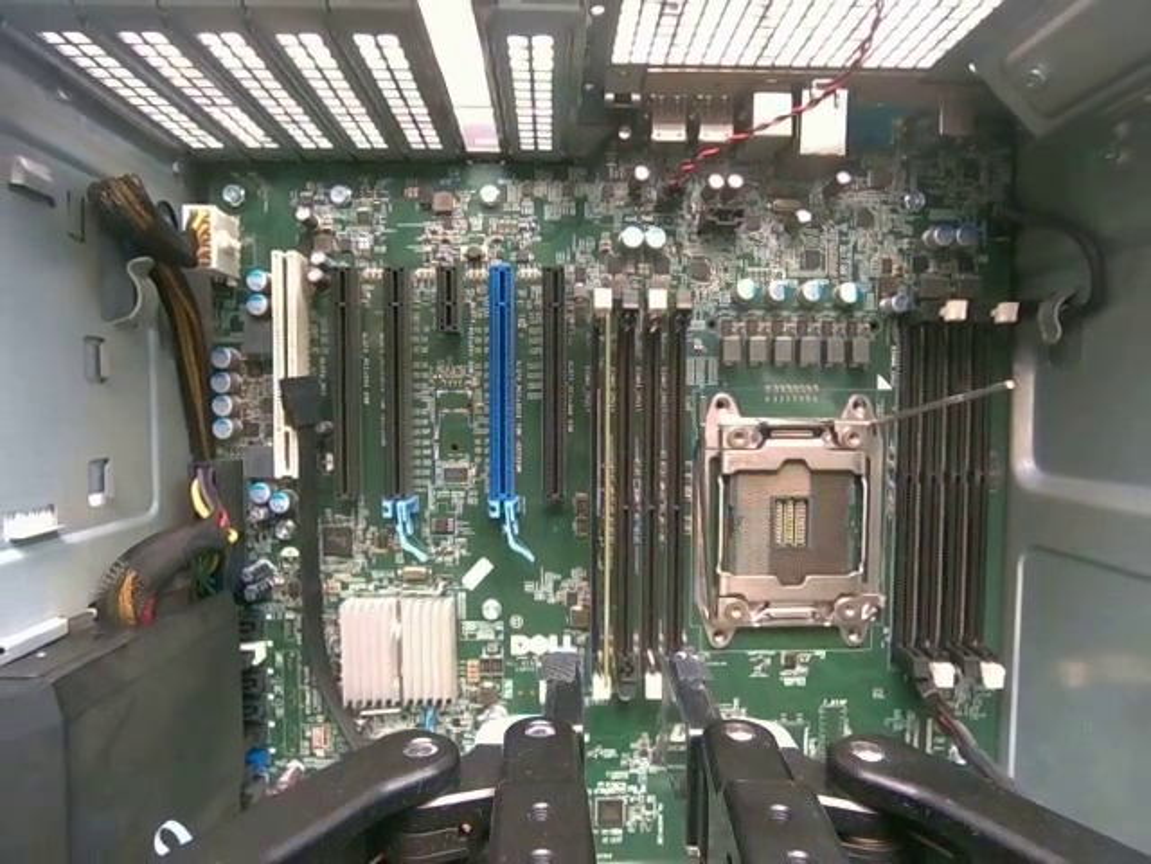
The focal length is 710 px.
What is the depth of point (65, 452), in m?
0.207
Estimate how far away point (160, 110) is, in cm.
22.9
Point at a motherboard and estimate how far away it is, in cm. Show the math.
Pixel: (761, 517)
Edges: (247, 527), (1000, 472)
Apparent span = √((1000 − 247)² + (527 − 472)²) = 755 px
Actual span ≈ 30.9 cm
Depth = focal length × actual span / apparent span = 710 × 30.9 / 755 = 29.1 cm
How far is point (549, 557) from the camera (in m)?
0.288
